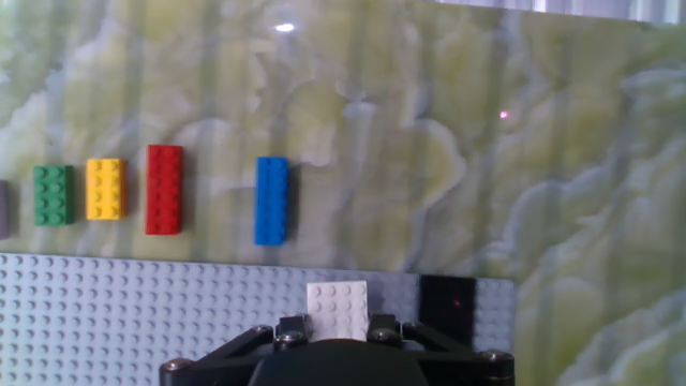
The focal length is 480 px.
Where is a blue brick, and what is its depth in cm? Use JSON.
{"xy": [272, 165], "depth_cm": 25.7}
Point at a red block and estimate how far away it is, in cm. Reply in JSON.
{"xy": [165, 156], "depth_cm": 25.4}
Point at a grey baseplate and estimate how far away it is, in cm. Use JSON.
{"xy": [103, 316], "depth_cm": 26.2}
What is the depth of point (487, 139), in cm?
27.5
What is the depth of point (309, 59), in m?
0.267
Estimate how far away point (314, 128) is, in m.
0.269
